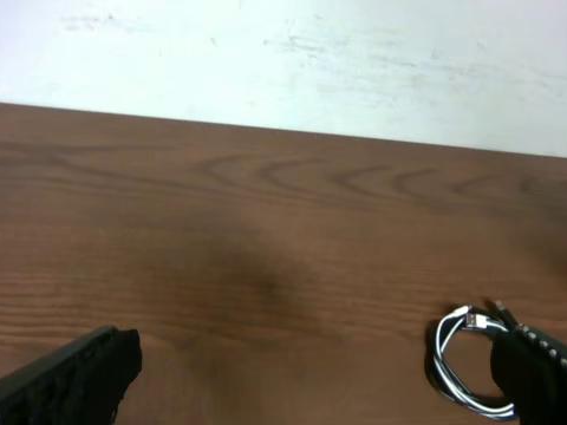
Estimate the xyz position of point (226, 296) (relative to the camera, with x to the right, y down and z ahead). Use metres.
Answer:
(-0.062, 0.093, 0.429)

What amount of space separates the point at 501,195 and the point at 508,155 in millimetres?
120

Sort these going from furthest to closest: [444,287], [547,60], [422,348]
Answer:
[547,60] > [444,287] > [422,348]

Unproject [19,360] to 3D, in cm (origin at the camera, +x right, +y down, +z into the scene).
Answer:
(-23.7, 13.4, 36.6)

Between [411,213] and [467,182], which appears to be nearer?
[411,213]

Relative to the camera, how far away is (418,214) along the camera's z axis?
0.547 meters

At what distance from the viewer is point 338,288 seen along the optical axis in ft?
1.487

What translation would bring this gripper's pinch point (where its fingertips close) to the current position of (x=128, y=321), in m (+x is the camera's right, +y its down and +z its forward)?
(-0.163, 0.076, 0.305)

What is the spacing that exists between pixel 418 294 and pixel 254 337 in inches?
8.14

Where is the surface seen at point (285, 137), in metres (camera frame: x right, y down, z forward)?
(0.004, -0.119, 0.613)

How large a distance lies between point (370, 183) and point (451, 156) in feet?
0.606

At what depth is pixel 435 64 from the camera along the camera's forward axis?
0.541 m

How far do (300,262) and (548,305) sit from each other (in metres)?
0.336

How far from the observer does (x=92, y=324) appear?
1.293 feet

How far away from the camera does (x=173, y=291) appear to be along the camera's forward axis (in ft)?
1.399

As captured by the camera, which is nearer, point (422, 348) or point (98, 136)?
point (422, 348)

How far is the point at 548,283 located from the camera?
1.628 ft

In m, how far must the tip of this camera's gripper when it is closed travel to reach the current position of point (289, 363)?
0.320

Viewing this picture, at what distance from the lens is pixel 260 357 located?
0.392 m

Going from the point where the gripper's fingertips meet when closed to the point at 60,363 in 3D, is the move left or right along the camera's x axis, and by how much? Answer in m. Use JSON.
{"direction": "left", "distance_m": 0.049}

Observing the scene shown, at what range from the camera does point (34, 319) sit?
390 mm

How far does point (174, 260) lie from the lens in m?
0.450

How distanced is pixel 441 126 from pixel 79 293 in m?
0.570

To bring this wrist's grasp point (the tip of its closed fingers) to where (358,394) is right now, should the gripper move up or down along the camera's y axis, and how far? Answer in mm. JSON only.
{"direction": "down", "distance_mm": 150}

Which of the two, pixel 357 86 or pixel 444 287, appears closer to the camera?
pixel 444 287

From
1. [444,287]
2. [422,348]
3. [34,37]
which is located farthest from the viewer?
[34,37]

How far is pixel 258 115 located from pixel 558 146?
562mm
